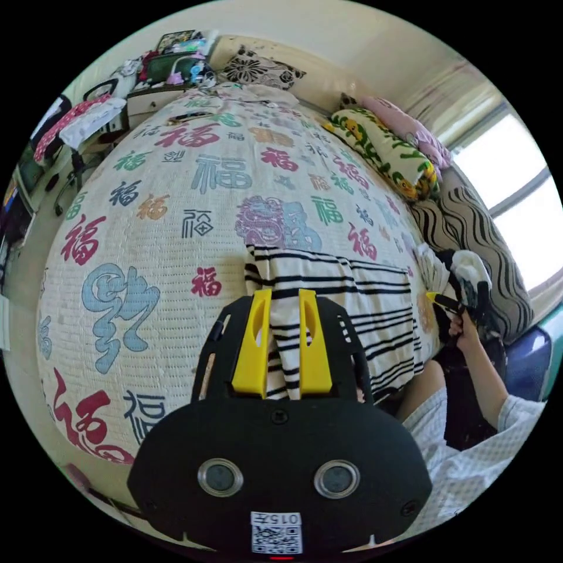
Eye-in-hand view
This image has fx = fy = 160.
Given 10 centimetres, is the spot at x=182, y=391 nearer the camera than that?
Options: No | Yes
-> No
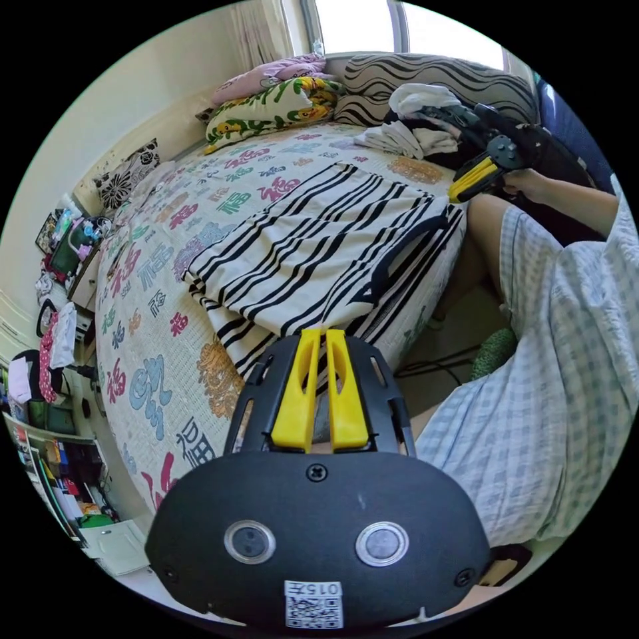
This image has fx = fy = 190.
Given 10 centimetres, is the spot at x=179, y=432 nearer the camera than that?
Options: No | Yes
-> No
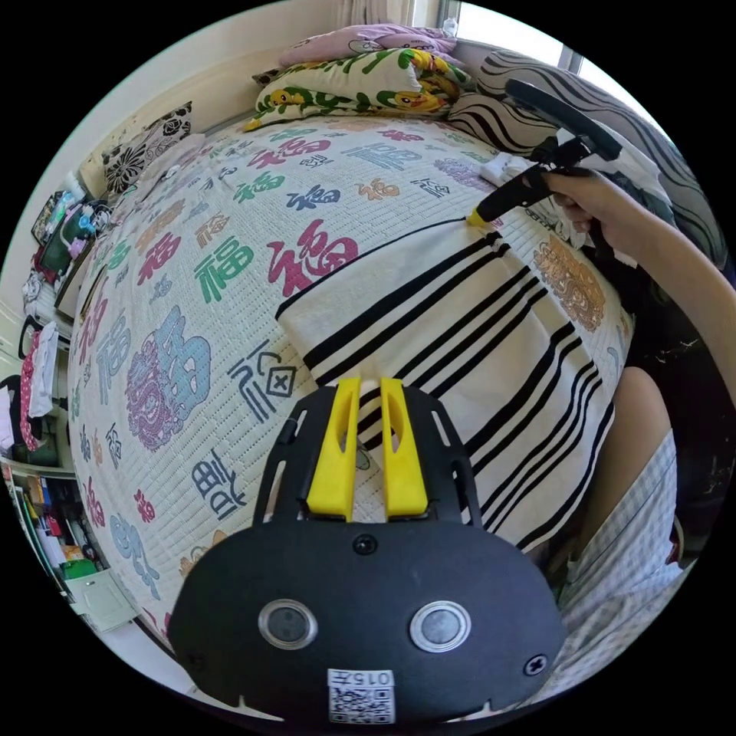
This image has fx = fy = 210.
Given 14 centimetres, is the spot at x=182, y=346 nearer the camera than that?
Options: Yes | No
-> No
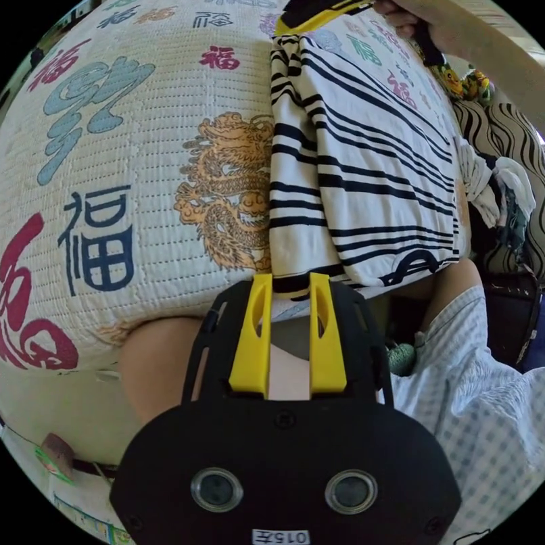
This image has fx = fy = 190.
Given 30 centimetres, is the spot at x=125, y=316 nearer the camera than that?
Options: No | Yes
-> Yes
